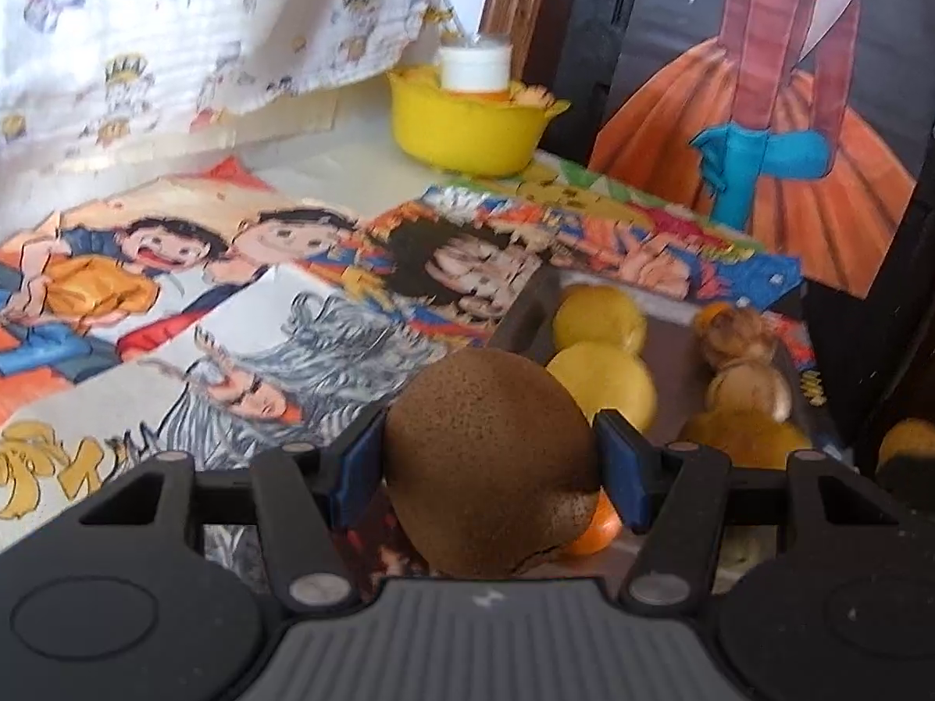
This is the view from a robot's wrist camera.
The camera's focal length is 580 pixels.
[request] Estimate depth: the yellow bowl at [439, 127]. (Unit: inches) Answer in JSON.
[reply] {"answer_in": 24}
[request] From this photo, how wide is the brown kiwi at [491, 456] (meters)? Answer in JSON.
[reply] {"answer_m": 0.05}
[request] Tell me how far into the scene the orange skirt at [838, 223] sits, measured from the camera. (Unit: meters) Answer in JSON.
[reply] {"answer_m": 0.92}
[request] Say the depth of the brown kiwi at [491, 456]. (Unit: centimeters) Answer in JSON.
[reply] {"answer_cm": 13}
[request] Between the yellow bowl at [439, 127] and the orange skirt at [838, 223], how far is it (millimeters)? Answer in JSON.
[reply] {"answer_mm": 759}
